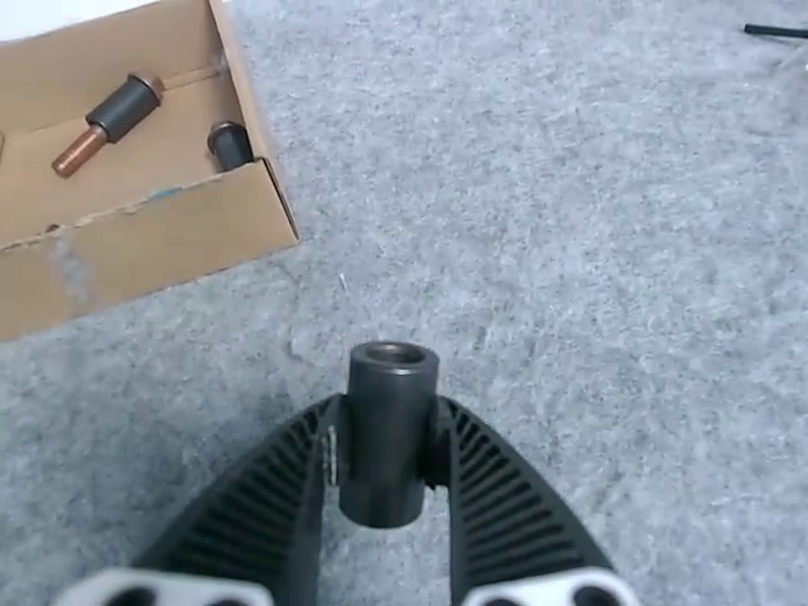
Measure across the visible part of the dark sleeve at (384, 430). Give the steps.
Actual size ≈ 3.9 cm
Endpoints: (371, 527), (397, 342)
Size in pixels = √((397 - 371)² + (527 - 342)²) = 187 px
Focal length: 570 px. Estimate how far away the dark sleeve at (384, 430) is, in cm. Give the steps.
Distance = focal length × actual size / size in pixels = 570 × 3.9 / 187 = 11.9 cm
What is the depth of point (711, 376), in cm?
19.8
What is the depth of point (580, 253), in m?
0.23
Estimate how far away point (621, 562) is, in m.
0.17
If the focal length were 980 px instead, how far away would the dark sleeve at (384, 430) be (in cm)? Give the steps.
Distance = focal length × actual size / size in pixels = 980 × 3.9 / 187 = 20.4 cm
